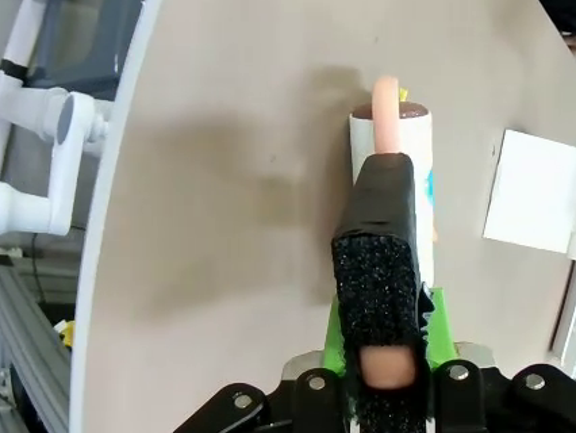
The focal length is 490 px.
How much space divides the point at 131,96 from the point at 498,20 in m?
0.319

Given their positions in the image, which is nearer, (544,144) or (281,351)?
(281,351)

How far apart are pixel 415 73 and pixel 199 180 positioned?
6.51 inches

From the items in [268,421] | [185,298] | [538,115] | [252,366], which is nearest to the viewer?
[268,421]

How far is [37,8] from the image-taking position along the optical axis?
2.648 ft

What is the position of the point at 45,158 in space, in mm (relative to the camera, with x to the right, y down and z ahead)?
(-496, -110, 908)

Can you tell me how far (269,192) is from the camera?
0.233m

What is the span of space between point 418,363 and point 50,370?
1.730 feet

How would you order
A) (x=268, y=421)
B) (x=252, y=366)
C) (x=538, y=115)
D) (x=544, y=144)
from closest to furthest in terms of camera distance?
(x=268, y=421) < (x=252, y=366) < (x=544, y=144) < (x=538, y=115)

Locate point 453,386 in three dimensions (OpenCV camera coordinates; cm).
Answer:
(3.5, 3.8, 9.9)

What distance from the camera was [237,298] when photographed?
234 mm

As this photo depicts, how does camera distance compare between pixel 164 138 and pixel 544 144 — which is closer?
pixel 164 138

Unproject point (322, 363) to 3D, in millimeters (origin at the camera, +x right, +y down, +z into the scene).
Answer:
(8, 37, 120)

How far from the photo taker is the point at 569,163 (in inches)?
15.69

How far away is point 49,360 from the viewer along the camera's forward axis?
0.531m

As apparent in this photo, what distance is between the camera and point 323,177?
25.7 cm

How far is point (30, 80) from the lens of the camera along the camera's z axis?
2.767 ft

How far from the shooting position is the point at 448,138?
0.339 metres

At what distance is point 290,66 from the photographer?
8.77 inches

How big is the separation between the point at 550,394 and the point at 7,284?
824 millimetres

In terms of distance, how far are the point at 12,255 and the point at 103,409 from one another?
826 millimetres

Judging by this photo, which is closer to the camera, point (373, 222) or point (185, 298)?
point (373, 222)

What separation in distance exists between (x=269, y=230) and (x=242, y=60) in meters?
0.083
